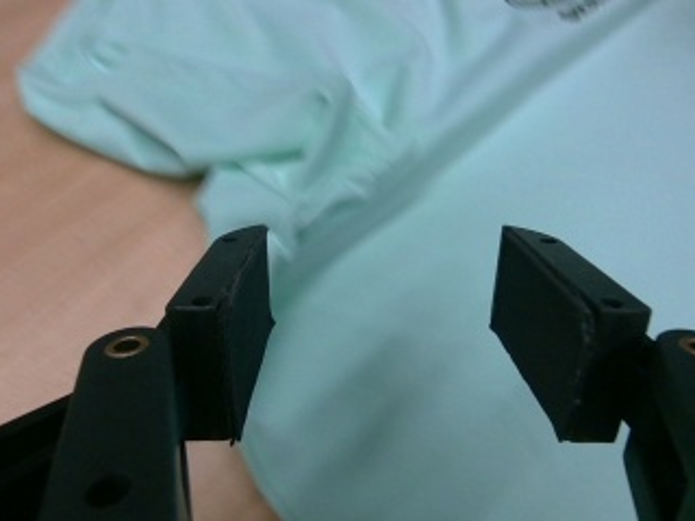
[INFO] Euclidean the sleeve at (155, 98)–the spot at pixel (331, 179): 8.6 cm.
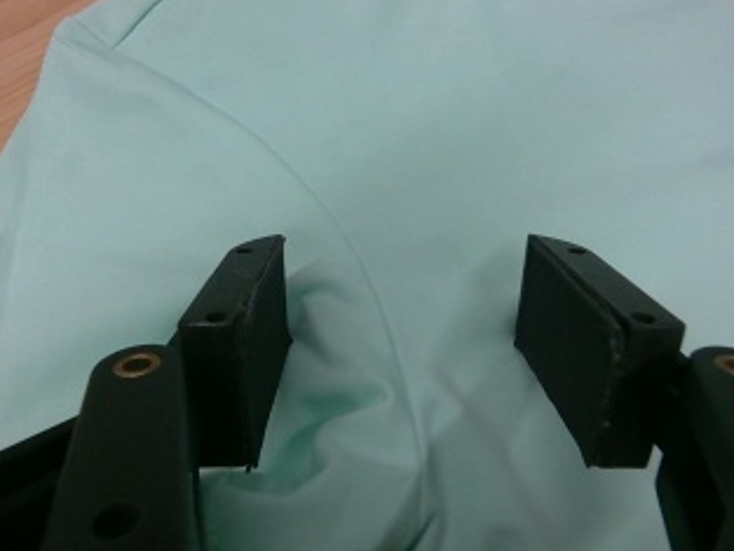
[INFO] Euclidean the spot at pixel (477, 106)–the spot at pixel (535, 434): 7.2 cm.
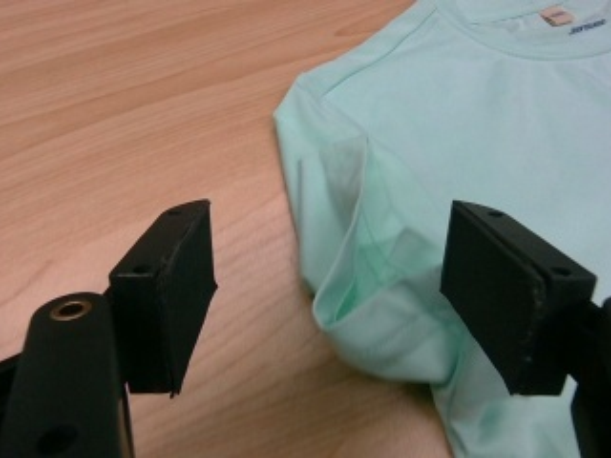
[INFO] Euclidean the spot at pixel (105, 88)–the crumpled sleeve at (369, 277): 14.5 cm.
